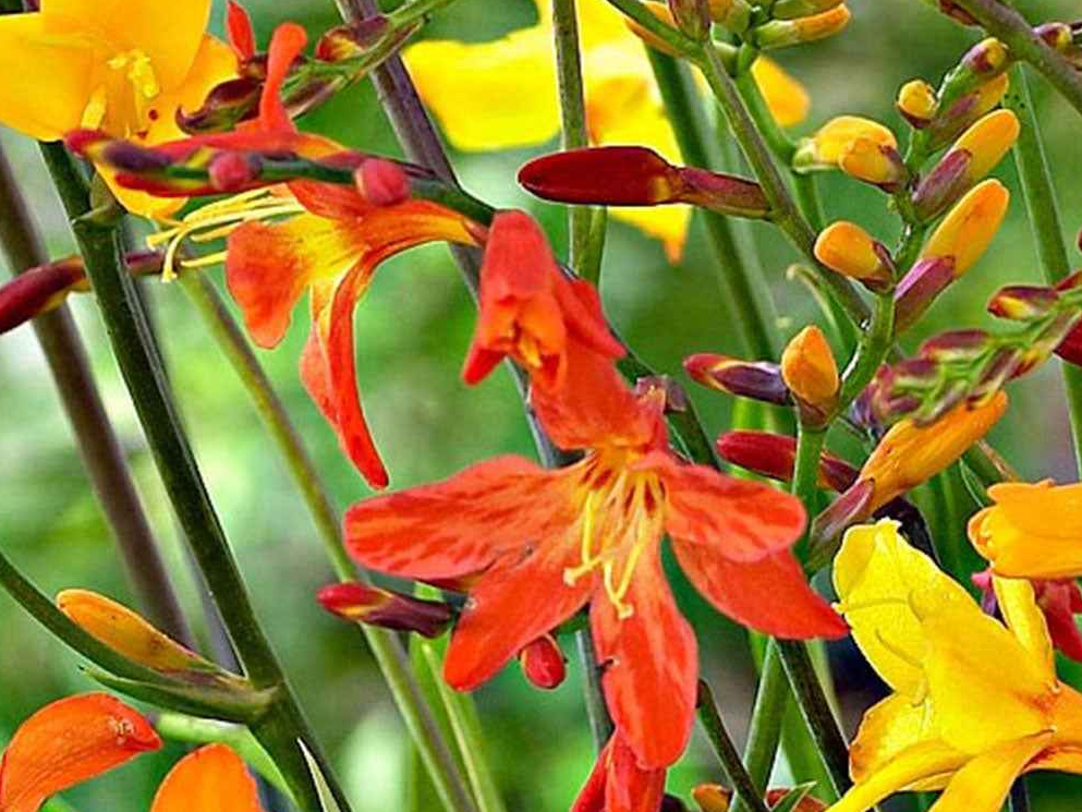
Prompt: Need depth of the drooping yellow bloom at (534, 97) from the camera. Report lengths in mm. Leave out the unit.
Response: 392

